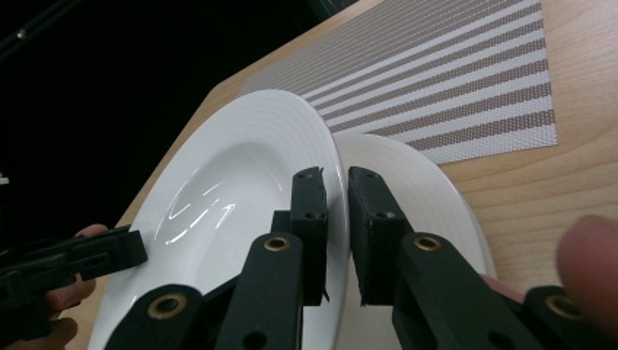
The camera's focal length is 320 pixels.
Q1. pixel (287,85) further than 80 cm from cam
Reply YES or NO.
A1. NO

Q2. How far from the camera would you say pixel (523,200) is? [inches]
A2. The camera is 6.1 in from pixel (523,200).

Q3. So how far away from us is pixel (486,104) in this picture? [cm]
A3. Maybe 20.6 cm.

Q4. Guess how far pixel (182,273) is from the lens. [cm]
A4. Depth: 21.2 cm.

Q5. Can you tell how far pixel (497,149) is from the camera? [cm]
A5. Roughly 18.1 cm.

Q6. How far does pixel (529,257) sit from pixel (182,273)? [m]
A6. Straight line: 0.199 m.

